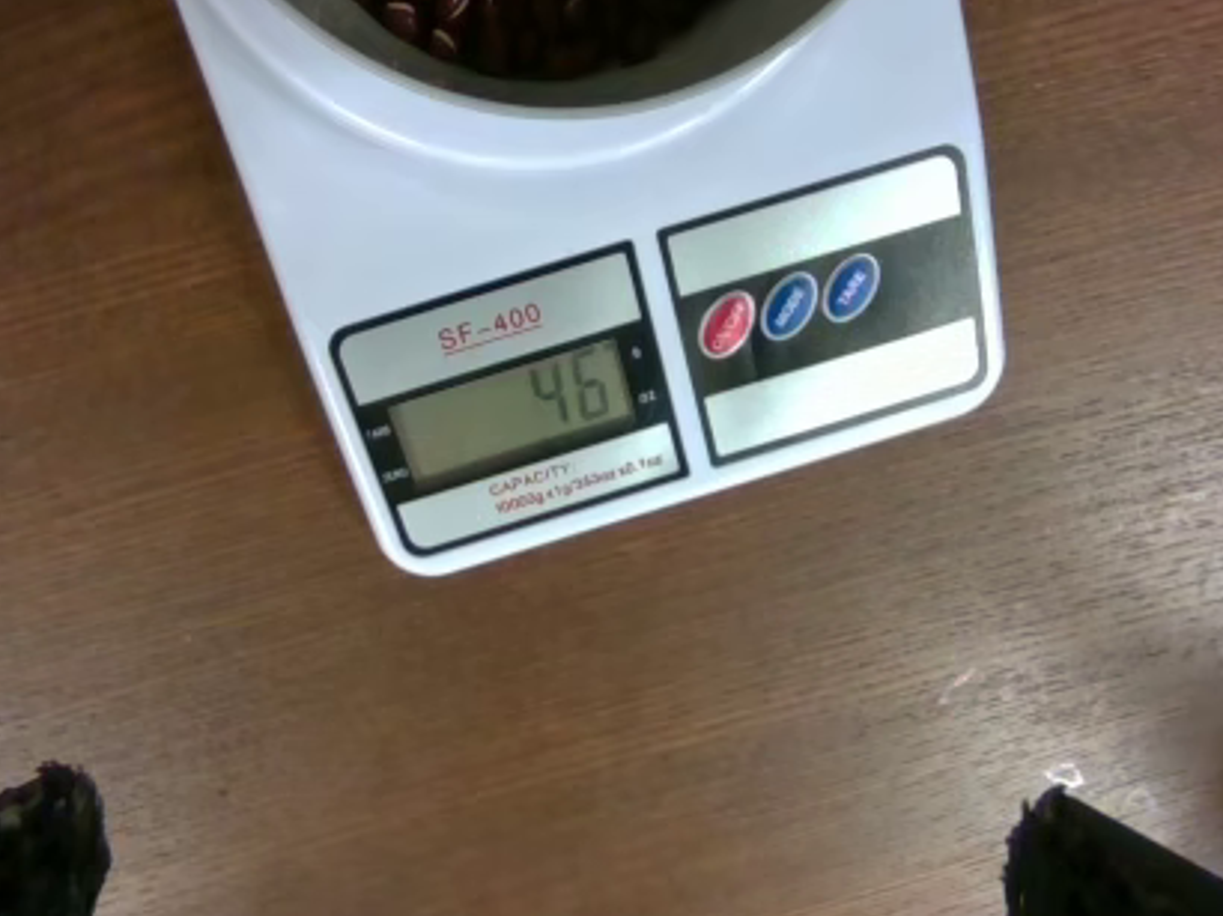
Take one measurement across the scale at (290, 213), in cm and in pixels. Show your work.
True size ≈ 15.3 cm
Edge pixels: (275, 276), (971, 65)
Apparent size = √((971 - 275)² + (276 - 65)²) = 727 px
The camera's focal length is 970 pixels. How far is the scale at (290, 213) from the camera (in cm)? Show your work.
Distance = focal length · true size / apparent size = 970 · 15.3 / 727 = 20.4 cm
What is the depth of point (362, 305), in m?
0.205
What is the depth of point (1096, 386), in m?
0.247
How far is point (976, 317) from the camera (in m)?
0.222
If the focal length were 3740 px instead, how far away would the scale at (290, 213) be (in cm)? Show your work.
Distance = focal length · true size / apparent size = 3740 · 15.3 / 727 = 78.7 cm
